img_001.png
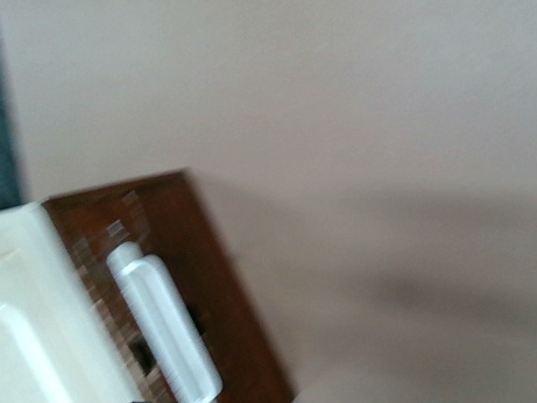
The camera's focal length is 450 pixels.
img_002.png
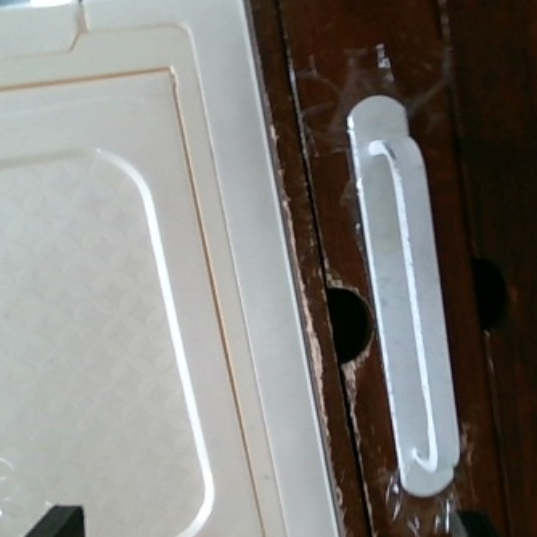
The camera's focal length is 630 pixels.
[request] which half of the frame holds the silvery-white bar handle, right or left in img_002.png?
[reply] right
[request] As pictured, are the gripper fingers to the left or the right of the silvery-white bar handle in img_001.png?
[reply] right
